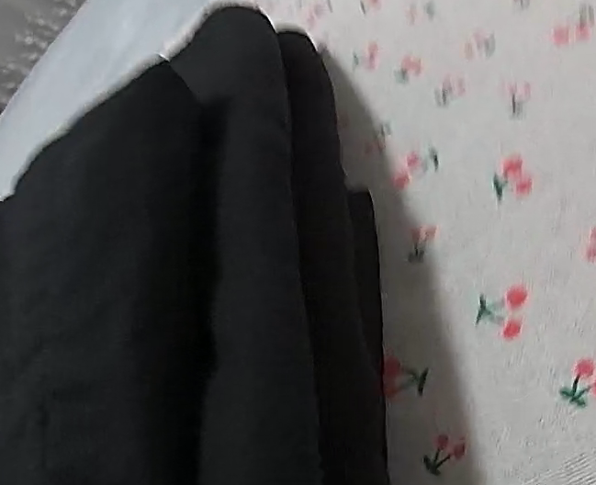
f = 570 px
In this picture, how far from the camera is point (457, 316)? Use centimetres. roughly 14.2 cm
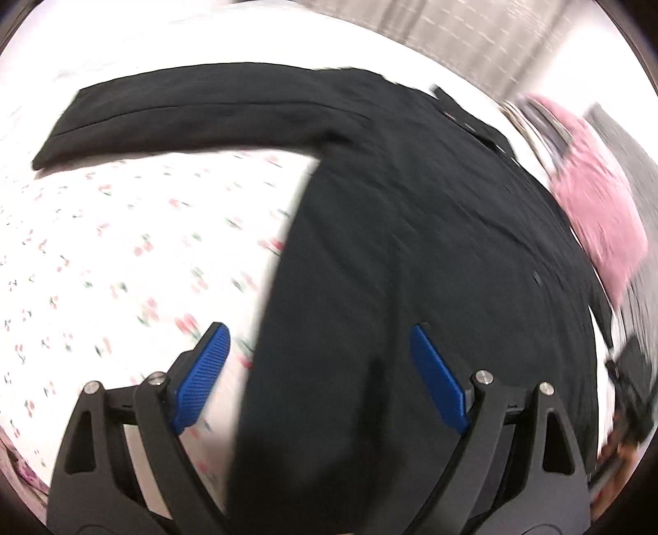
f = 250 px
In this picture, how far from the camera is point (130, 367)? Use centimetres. roughly 10.3 cm
